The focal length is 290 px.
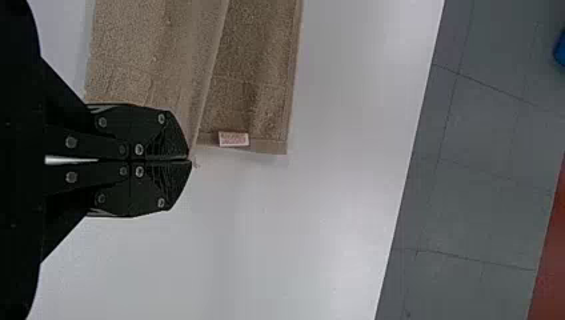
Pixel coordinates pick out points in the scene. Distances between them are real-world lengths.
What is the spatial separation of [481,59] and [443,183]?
0.620 metres

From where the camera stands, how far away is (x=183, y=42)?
26.2 centimetres

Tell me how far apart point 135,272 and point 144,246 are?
26 millimetres

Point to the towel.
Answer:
(256, 66)

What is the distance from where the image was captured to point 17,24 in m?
0.100

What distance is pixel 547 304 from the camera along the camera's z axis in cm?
154.0

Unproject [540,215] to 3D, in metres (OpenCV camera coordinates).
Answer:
(1.326, 0.296, 1.501)

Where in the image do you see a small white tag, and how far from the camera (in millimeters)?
[235,139], 275 millimeters

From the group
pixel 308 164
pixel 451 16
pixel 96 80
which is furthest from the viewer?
pixel 451 16

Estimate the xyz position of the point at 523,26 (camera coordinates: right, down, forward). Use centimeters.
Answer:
(116.6, -65.6, 141.8)

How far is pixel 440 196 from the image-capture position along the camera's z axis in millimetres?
1333

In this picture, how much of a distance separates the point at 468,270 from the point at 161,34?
164.6 centimetres

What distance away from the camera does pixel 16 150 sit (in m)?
0.103

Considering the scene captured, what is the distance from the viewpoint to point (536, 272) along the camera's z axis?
4.960ft

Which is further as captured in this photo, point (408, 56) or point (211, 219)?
point (408, 56)

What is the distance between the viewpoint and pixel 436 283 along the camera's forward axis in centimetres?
135.0

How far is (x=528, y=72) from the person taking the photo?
4.718 ft

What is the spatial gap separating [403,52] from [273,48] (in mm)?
157

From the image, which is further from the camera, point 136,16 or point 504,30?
point 504,30
